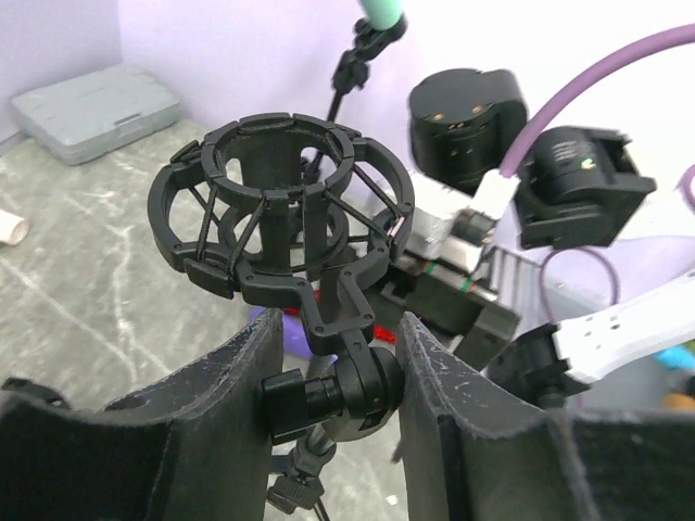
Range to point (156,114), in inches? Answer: 28.4 inches or so.
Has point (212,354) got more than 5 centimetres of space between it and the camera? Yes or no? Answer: yes
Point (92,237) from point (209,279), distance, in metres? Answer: It's about 0.539 metres.
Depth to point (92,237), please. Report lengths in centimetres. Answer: It's 60.3 centimetres away.
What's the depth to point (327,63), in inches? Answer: 27.0 inches.
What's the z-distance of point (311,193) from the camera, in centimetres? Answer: That's 14.8 centimetres.
